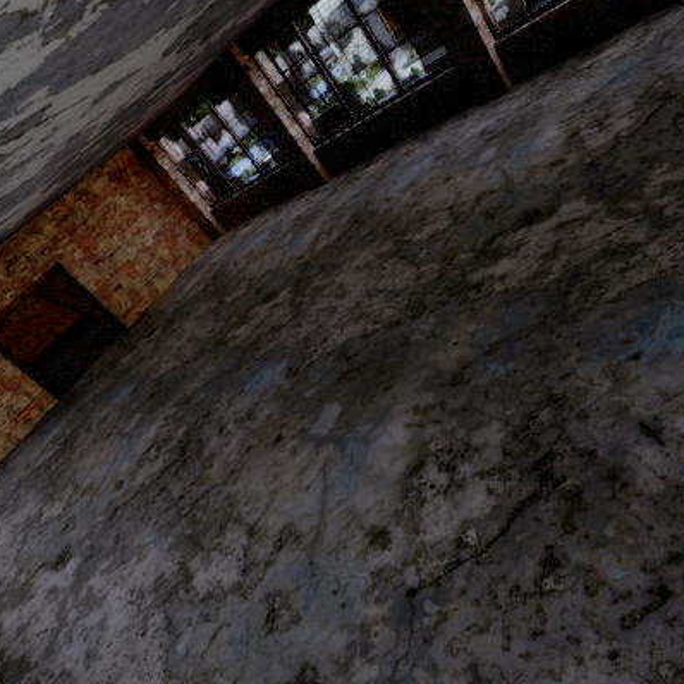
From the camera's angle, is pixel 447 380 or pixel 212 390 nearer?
pixel 447 380

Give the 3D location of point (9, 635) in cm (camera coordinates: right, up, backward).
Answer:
(-347, -306, -571)

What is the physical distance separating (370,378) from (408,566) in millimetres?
2073

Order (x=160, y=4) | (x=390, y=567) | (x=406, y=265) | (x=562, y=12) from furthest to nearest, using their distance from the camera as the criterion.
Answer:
1. (x=562, y=12)
2. (x=406, y=265)
3. (x=160, y=4)
4. (x=390, y=567)

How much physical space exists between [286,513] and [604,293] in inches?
115

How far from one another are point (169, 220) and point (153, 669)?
12967 mm

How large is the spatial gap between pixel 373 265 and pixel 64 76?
4172 mm

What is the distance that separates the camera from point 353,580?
3.41 meters

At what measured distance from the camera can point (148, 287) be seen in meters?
14.5

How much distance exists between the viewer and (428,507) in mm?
3470

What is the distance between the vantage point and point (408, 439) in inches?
161

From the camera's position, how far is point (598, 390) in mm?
3322

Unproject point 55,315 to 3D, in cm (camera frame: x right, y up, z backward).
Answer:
(-1098, 100, -2130)

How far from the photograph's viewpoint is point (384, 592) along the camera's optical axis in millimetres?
3202

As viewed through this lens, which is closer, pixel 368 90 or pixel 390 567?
pixel 390 567

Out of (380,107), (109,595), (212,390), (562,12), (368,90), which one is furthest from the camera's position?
(368,90)

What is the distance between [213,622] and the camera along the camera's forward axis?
391cm

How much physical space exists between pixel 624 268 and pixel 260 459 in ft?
11.5

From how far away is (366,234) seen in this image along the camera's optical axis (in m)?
8.03

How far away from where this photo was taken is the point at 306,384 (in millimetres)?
5750

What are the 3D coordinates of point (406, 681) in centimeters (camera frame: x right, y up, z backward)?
(32, -171, -272)

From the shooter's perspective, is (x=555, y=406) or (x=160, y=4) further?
(x=160, y=4)

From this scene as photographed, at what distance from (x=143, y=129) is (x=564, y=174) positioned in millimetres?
11483
